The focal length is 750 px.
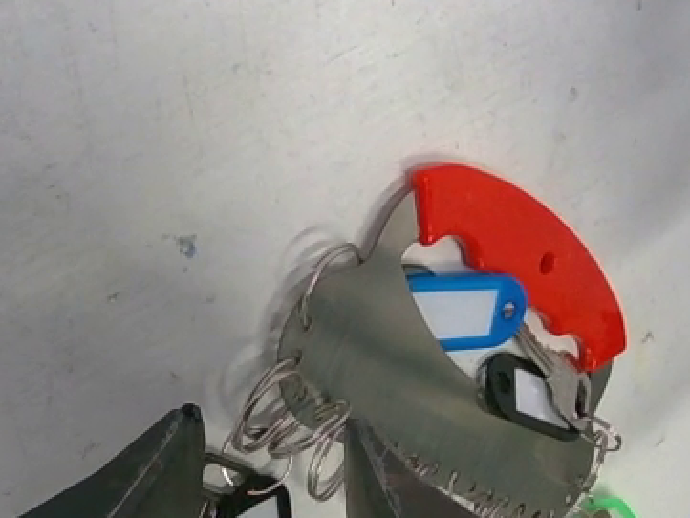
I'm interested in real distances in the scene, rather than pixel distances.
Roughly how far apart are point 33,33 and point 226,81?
0.136 feet

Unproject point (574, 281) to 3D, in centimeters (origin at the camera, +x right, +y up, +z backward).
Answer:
(7.2, -0.8, -24.3)

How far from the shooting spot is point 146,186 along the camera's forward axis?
0.527 feet

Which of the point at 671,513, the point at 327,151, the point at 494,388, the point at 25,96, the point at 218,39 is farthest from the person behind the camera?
the point at 671,513

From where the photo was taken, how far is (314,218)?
0.188 meters

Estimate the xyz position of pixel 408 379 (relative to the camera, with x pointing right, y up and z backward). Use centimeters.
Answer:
(1.7, -3.4, -20.9)

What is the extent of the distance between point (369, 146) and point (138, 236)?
6.5 centimetres

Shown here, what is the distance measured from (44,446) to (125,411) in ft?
0.062

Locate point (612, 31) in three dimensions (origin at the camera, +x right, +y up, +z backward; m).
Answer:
(0.081, 0.068, -0.242)

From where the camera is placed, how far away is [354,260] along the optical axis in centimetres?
19.7

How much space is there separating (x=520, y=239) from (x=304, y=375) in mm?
79

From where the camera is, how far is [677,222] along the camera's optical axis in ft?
0.921

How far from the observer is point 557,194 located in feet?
0.785

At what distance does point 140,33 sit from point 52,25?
18 mm

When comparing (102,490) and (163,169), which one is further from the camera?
(163,169)

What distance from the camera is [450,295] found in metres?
0.212

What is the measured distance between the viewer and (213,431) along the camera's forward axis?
0.179m

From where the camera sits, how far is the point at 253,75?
17.2cm

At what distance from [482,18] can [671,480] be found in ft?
0.701

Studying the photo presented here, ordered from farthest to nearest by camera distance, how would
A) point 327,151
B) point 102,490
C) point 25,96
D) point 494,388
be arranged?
point 494,388, point 327,151, point 25,96, point 102,490

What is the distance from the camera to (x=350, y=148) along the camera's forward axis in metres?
0.191

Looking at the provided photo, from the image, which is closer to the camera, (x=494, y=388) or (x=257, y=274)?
(x=257, y=274)

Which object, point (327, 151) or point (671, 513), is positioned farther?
point (671, 513)
